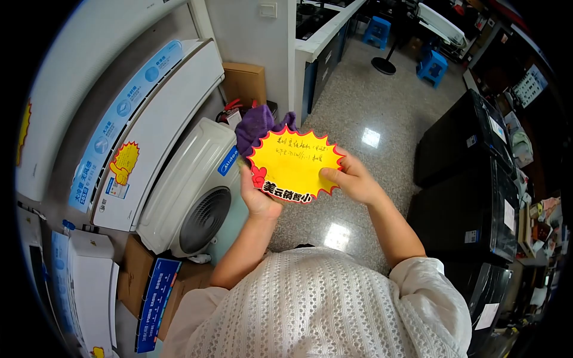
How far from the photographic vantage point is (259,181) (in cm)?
29.7

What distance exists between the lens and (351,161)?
0.270 metres

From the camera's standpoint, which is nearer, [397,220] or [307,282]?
[307,282]

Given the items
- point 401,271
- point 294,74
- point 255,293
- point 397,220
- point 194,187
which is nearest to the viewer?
point 255,293

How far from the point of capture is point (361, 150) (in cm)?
149.1

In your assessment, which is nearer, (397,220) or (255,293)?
(255,293)

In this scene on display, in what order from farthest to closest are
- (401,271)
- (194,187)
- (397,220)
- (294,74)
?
(294,74)
(194,187)
(397,220)
(401,271)

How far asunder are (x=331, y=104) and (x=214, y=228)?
147.5 centimetres

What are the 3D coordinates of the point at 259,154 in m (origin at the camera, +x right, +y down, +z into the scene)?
(-0.055, -0.045, 0.271)

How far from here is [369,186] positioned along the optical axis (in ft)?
0.865

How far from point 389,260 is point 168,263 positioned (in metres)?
0.840

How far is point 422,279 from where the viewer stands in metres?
0.189

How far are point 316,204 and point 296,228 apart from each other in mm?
226

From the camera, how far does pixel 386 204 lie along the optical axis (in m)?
0.273

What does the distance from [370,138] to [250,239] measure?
150.3cm

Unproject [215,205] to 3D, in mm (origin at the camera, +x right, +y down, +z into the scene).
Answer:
(-454, 121, 964)

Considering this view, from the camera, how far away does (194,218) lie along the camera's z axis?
31.81 inches

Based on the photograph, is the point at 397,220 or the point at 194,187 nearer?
the point at 397,220

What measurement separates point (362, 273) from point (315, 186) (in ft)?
0.535

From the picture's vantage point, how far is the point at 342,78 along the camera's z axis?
170.5cm

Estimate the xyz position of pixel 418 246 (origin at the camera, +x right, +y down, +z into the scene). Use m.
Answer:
(0.247, 0.126, 0.296)

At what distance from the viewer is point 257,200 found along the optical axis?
306 millimetres

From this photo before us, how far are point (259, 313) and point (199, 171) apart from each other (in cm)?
77.1
